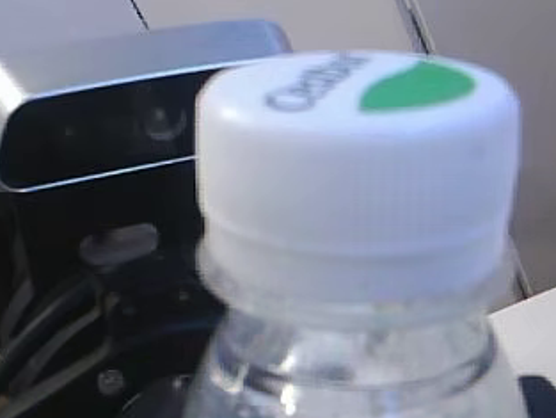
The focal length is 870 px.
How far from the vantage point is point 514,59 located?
1215 millimetres

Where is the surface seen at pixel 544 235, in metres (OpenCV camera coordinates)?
(0.415, 0.042, 1.330)

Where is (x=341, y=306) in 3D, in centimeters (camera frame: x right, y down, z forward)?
(0.6, 1.0, 8.5)

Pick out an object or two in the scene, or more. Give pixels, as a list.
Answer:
- water bottle (354, 409)

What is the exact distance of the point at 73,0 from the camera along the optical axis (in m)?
1.21

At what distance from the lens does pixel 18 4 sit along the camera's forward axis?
1.20 meters

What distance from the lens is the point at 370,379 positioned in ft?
0.28

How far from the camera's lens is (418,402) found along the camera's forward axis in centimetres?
8.7

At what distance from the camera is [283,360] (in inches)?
3.49

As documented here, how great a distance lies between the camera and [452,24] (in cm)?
118.1

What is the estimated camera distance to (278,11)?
119.4cm
